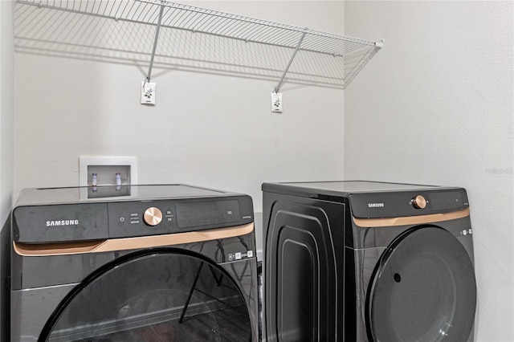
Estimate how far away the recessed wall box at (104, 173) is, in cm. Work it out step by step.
Endpoints: (78, 170), (137, 170)
True span ≈ 25.3 cm
Span in the image = 137 − 78 = 59 px
Focal length ≈ 390 px
Depth = focal length × true span / span in the image = 390 × 25.3 / 59 = 167.2 cm
